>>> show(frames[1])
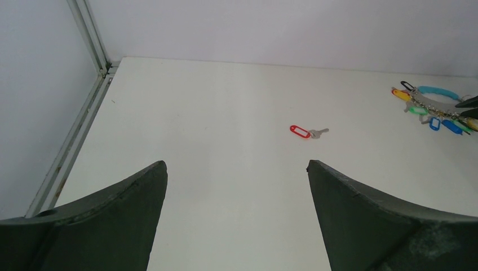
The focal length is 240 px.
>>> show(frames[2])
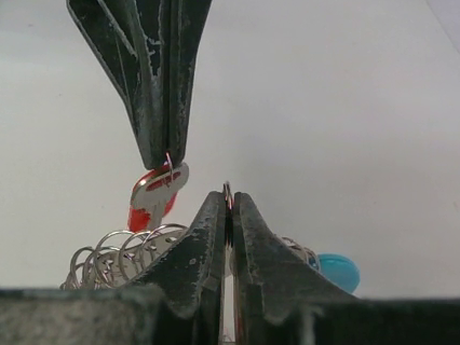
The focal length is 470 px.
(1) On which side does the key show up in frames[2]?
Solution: left
